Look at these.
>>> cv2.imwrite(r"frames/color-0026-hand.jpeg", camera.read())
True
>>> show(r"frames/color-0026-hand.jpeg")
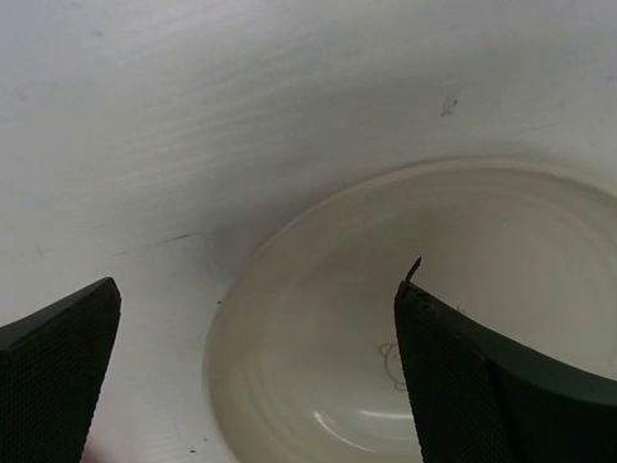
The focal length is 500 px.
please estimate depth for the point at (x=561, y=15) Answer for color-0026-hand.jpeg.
16.5 cm.
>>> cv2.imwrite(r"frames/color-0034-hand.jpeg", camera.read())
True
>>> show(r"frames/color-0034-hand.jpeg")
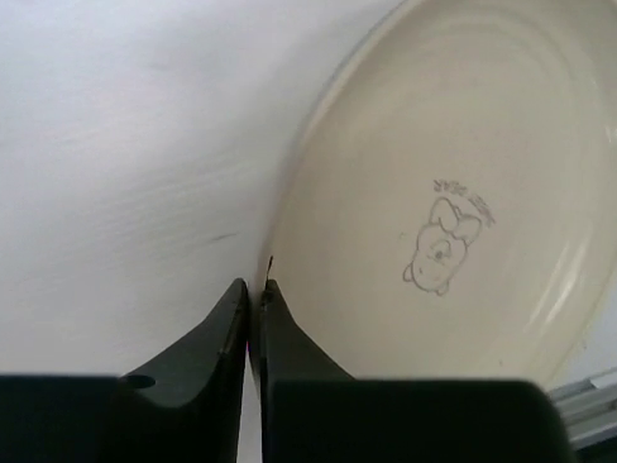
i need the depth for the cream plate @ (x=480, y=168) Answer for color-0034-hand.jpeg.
19.2 cm.
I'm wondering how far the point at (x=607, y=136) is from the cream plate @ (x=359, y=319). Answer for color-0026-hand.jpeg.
11.7 cm.
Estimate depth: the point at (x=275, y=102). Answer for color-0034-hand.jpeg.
21.1 cm.
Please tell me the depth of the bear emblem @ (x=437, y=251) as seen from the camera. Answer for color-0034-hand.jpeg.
19.4 cm.
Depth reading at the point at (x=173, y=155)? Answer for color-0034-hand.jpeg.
20.9 cm.
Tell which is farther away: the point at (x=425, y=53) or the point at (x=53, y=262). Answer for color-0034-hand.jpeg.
The point at (x=53, y=262).
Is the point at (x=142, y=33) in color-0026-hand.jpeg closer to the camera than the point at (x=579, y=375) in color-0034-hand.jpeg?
Yes.
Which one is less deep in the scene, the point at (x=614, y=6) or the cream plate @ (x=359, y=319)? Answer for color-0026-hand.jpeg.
The point at (x=614, y=6).
